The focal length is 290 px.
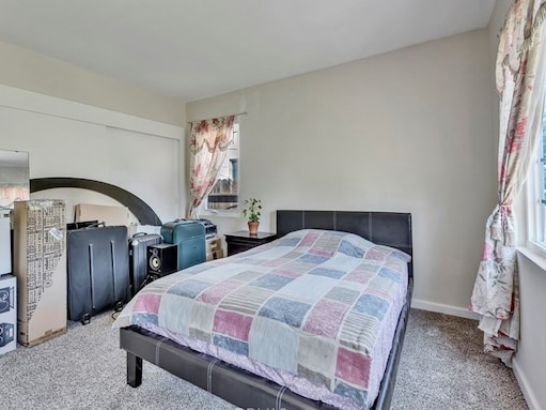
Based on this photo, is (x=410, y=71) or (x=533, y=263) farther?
(x=410, y=71)

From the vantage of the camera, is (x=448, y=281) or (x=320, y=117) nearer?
(x=448, y=281)

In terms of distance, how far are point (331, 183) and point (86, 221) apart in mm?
2846

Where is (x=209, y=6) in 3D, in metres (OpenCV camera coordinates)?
(-0.51, -1.58, 2.21)

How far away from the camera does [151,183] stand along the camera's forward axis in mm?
4099

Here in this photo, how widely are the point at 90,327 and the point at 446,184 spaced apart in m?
3.64

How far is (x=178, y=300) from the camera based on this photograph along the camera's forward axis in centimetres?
165

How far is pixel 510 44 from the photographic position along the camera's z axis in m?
1.85

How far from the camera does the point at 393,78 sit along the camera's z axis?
307 cm

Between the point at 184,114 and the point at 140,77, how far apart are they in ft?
3.52

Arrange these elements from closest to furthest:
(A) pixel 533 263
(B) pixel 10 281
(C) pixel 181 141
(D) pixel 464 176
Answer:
(A) pixel 533 263
(B) pixel 10 281
(D) pixel 464 176
(C) pixel 181 141

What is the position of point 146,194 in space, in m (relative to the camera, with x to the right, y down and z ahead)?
(-1.82, -0.16, 4.03)

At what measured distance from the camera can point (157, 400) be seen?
1.70m

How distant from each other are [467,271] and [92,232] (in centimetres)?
366

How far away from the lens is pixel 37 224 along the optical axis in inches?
90.7

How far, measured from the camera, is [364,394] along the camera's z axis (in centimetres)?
114

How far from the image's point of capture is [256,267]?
221cm

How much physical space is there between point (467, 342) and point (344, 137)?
2207mm

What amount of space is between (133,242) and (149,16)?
225cm

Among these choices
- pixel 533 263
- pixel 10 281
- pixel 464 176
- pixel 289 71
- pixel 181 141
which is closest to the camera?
pixel 533 263

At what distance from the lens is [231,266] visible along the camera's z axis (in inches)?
87.1

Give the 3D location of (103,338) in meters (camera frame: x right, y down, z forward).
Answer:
(-1.45, 1.13, 2.39)

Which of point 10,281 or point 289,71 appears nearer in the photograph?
point 10,281
